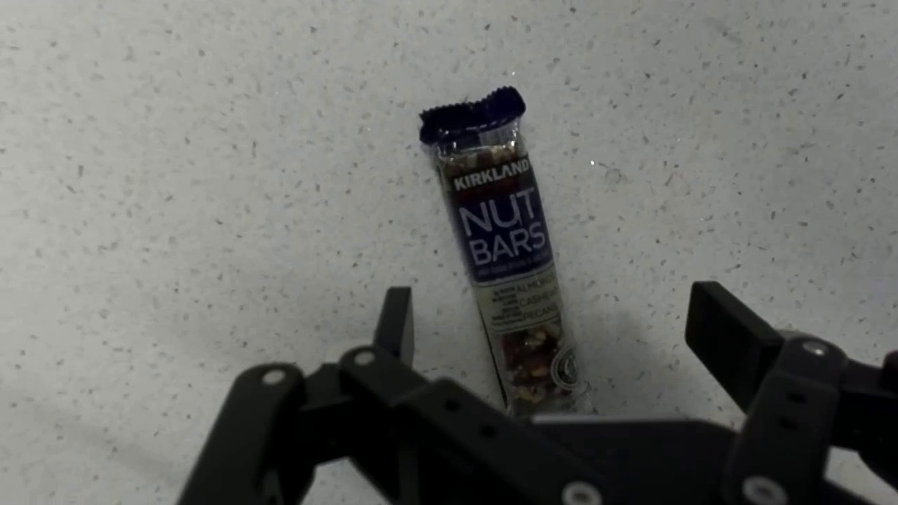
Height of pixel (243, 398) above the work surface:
0.124 m
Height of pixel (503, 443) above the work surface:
0.145 m
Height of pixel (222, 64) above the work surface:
0.000 m
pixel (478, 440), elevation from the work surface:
0.144 m
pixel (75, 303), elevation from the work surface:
0.000 m
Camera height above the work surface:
0.216 m
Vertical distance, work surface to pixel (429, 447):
0.138 m
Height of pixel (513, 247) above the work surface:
0.020 m
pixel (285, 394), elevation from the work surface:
0.123 m
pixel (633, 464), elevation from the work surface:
0.144 m
